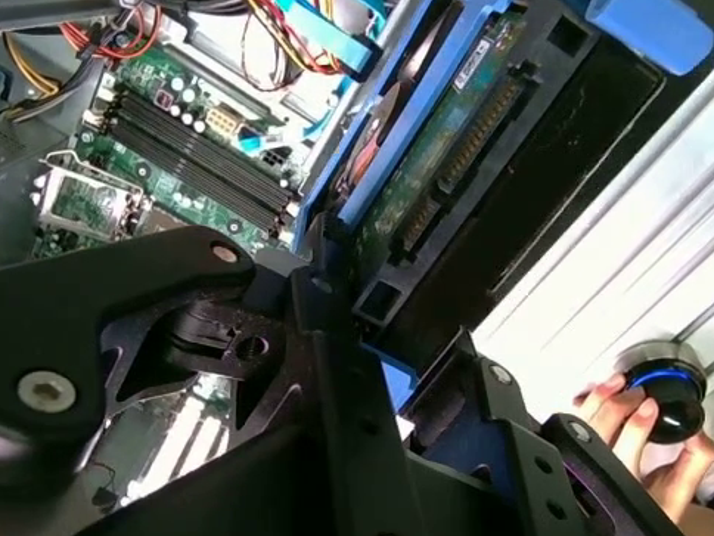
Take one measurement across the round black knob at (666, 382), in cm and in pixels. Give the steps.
True size ~ 7.5 cm
Edge pixels: (648, 341), (691, 436)
Size in pixels = sqrt((691 - 648)**2 + (436 - 341)**2) = 104 px
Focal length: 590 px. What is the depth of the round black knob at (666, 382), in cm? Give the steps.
Depth = focal length * true size / size in pixels = 590 * 7.5 / 104 = 42.5 cm
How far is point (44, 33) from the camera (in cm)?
38.1
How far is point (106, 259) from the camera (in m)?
0.09
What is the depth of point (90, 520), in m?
0.07
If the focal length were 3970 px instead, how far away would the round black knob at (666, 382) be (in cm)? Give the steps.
Depth = focal length * true size / size in pixels = 3970 * 7.5 / 104 = 286.3 cm
